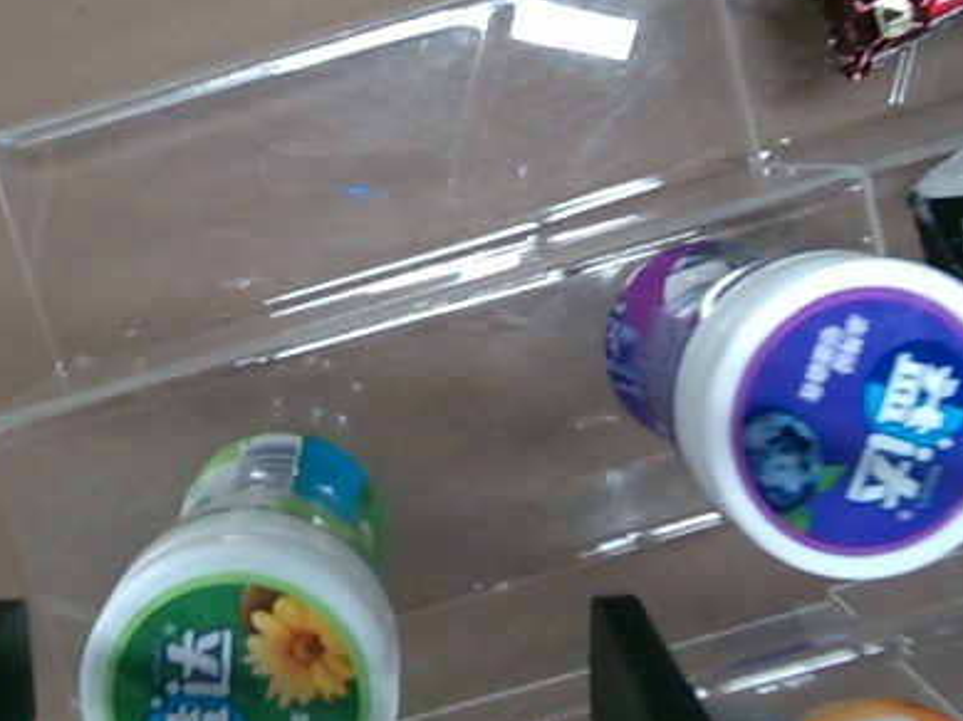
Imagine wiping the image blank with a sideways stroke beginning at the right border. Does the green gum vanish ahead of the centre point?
No.
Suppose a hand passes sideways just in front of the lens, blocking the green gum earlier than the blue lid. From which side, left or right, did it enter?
Left.
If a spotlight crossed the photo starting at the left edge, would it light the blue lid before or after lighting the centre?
After.
